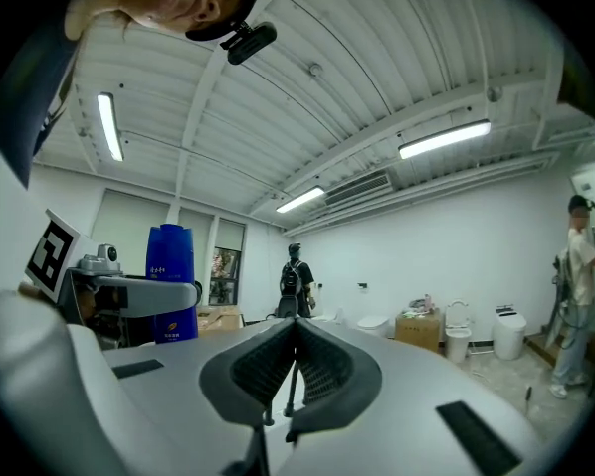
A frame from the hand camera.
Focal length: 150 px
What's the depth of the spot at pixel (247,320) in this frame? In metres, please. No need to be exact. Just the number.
3.1
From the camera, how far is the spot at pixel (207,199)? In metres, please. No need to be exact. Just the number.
2.9
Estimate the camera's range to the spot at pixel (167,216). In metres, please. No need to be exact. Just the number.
2.5
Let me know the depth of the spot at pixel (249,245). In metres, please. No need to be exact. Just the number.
3.6
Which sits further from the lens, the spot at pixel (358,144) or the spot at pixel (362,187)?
spot at pixel (362,187)
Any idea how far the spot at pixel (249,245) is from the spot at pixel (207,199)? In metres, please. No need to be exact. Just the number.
1.4
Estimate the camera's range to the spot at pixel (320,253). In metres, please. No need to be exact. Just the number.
3.6
